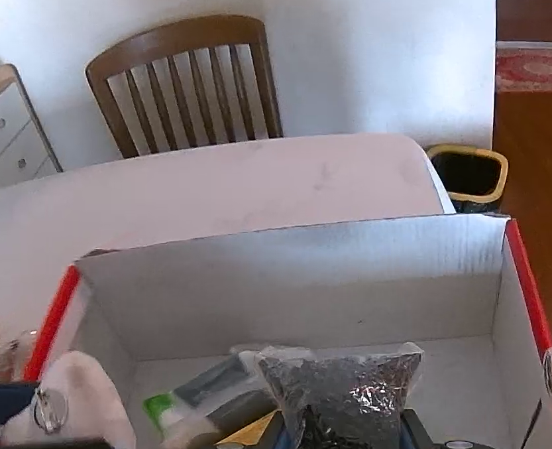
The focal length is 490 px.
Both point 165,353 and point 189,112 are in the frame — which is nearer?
point 165,353

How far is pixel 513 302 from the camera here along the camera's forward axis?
0.822ft

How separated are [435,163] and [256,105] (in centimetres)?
51.6

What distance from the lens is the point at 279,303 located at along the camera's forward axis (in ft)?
1.055

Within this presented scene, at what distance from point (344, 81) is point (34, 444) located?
122.0 centimetres

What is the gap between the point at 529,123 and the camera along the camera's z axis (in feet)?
6.233

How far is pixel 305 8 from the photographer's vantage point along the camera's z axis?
1.138m

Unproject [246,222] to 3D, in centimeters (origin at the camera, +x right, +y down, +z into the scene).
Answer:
(-2.9, -0.2, 48.3)

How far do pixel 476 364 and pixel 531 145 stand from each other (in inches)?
69.55

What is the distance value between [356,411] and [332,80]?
1.207 m

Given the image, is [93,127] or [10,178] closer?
[10,178]

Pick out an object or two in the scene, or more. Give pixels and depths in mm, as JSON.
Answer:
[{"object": "chair", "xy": [185, 79], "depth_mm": 1195}, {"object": "pale worktop", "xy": [189, 208], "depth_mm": 524}]

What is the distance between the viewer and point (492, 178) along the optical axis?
48.61 inches

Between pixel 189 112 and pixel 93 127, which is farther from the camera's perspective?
pixel 93 127

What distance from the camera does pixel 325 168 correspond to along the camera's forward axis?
20.75 inches

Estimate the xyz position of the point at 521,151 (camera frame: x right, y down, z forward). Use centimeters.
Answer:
(94.0, -31.4, 175.9)

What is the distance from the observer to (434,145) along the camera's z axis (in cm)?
134.0

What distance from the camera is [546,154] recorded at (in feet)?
5.653
